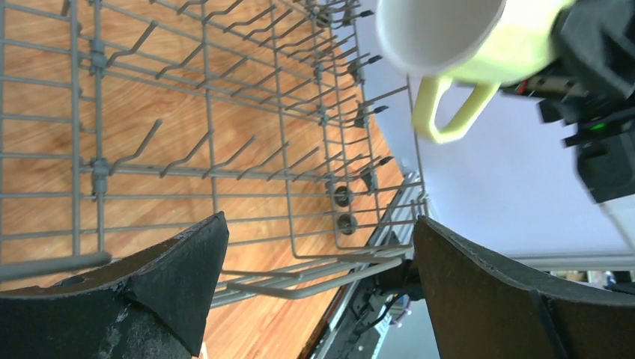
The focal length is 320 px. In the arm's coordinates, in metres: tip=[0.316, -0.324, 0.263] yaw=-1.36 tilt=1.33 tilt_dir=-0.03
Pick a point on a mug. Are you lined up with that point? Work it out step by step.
Mug: pixel (472, 41)
Where the gripper would land if lowered vertically: (141, 257)
Error right in the picture ~ 0.050 m
Error up in the picture ~ 0.097 m
Picture right, in the arm's axes = (cos(yaw), sin(yaw)) = (cos(-1.36), sin(-1.36)) = (0.209, -0.978)
Picture up, in the arm's axes = (-sin(yaw), cos(yaw)) = (0.978, 0.209)
Move = error right * picture right + error up * picture up = 0.050 * (0.209, -0.978) + 0.097 * (0.978, 0.209) = (0.105, -0.029) m
New position = tip + move = (0.316, -0.324) + (0.105, -0.029) = (0.421, -0.353) m
Distance to move = sqrt(0.105**2 + (-0.029)**2) = 0.109 m
Lined up (within 0.02 m)? 0.109 >= 0.02, so no
